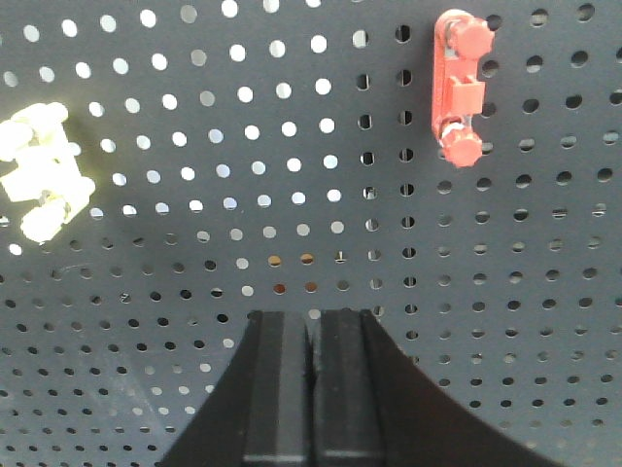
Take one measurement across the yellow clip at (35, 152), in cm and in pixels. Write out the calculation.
Real span ≈ 4.9 cm
Edges: (20, 111), (62, 224)
Span in pixels = √((62 - 20)² + (224 - 111)²) = 121 px
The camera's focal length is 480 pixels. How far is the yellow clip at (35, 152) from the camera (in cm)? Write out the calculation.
Distance from the camera = focal length × real span / span in pixels = 480 × 4.9 / 121 = 19.4 cm
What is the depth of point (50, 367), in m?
0.284
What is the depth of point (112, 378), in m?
0.283
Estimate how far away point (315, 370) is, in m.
0.090
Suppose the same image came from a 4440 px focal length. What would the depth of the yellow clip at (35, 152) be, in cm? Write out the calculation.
Distance from the camera = focal length × real span / span in pixels = 4440 × 4.9 / 121 = 179.8 cm
